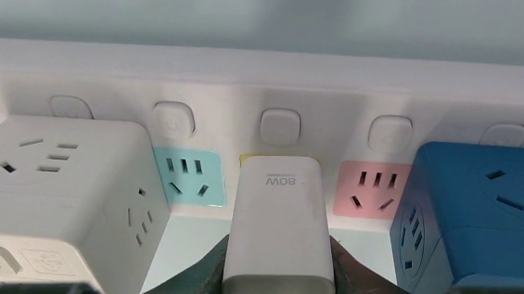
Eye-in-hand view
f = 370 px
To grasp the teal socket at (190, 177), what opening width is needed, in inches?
Roughly 1.0 in
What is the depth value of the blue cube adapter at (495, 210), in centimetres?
Roughly 10.6 cm
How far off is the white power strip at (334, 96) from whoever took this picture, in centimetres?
Roughly 12.3 cm
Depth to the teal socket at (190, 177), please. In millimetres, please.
Roughly 151 mm
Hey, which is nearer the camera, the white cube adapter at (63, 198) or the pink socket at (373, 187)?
The white cube adapter
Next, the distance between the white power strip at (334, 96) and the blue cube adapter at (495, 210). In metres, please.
Roughly 0.060 m
